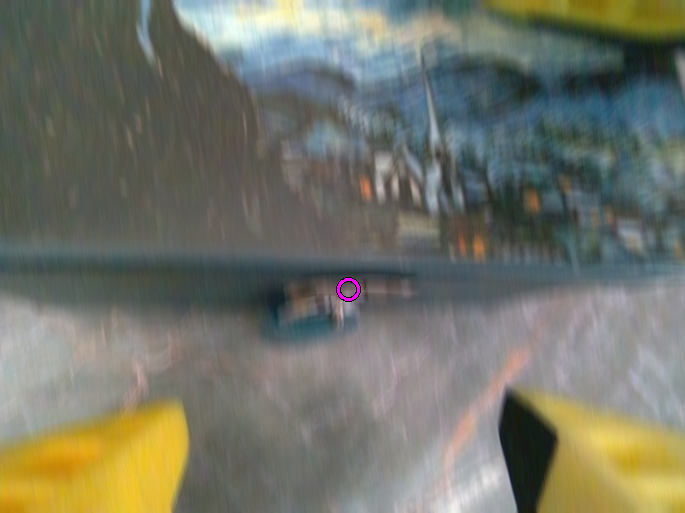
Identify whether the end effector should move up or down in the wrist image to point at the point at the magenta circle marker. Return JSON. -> {"answer": "up"}
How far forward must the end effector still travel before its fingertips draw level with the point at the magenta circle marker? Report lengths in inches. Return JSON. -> {"answer_in": 0.3}
